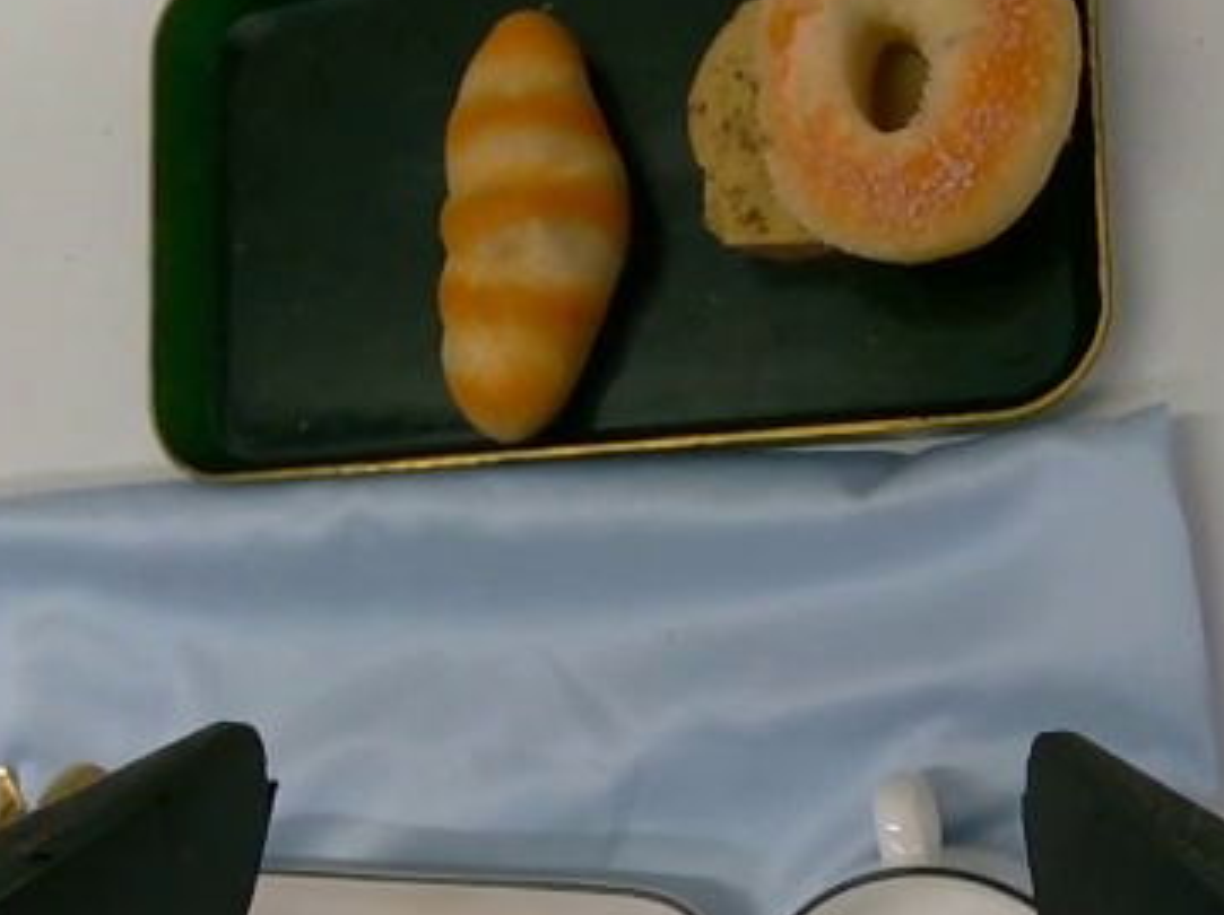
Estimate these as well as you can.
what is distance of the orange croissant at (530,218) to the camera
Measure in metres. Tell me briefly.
I'd estimate 0.390 meters.
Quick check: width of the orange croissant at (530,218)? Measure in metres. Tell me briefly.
Probably around 0.058 meters.
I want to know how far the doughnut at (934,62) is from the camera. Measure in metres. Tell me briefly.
The depth is 0.334 meters.
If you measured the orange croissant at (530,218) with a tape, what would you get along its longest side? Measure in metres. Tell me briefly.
It's about 0.133 meters long.
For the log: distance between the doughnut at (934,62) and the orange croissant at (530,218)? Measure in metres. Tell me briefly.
I get 0.124 meters.
